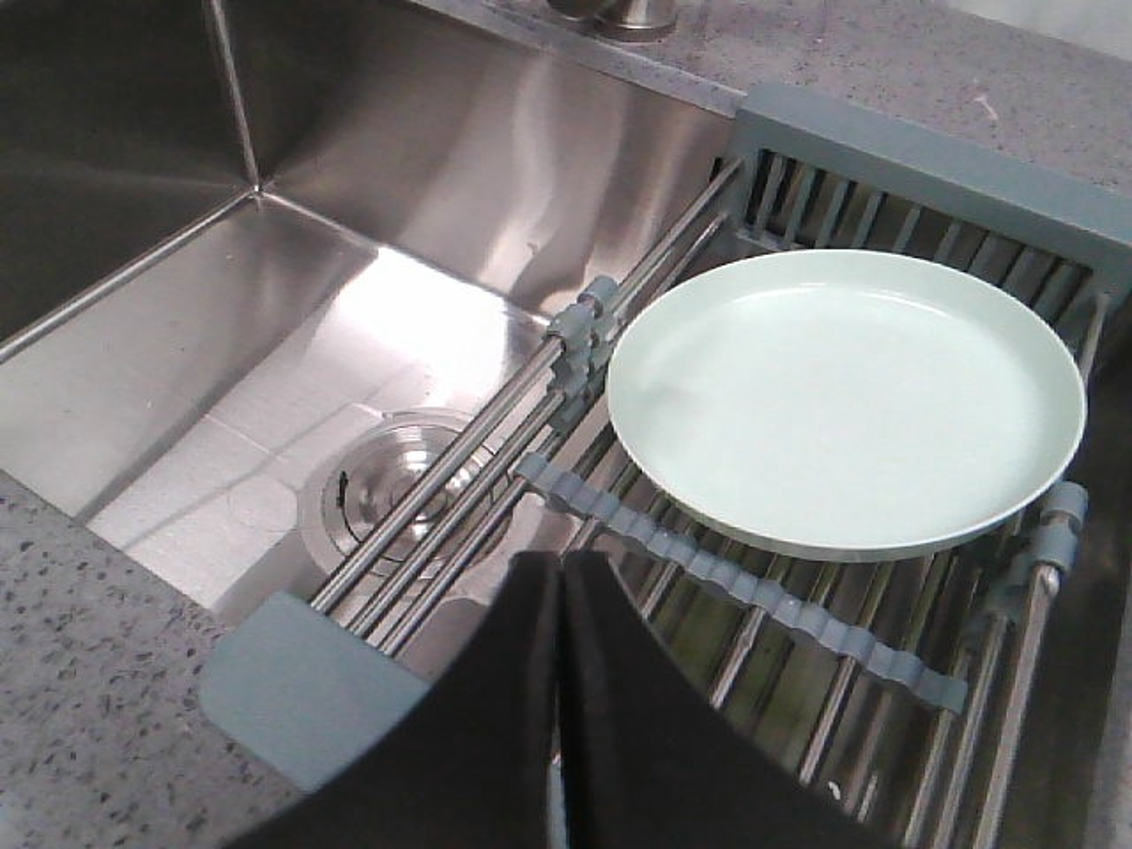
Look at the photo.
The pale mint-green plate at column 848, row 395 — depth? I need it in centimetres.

35.6 centimetres

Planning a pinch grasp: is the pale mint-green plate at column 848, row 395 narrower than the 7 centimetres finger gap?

no

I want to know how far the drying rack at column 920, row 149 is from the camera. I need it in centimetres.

38.3 centimetres

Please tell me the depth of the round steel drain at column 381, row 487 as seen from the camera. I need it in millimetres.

487 millimetres

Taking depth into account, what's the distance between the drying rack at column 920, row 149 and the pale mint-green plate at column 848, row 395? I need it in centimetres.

11.8 centimetres

